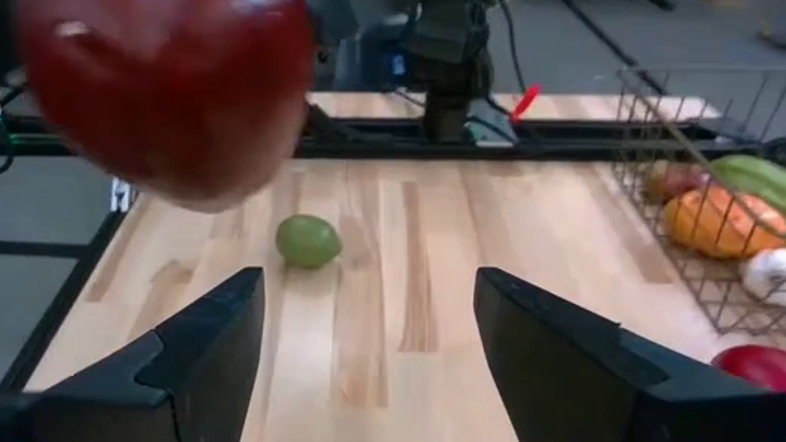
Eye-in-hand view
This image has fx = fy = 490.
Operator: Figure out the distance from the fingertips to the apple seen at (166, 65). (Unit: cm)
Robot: Approx. 6.9 centimeters.
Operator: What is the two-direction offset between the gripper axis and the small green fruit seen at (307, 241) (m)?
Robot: Left: 0.036 meters, then down: 0.125 meters.
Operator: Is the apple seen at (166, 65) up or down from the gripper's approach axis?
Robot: Up.
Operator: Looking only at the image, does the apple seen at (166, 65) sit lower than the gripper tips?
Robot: No.
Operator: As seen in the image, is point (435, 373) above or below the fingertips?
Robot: Below.
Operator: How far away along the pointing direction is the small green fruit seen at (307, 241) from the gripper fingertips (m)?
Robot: Approx. 0.304 meters.
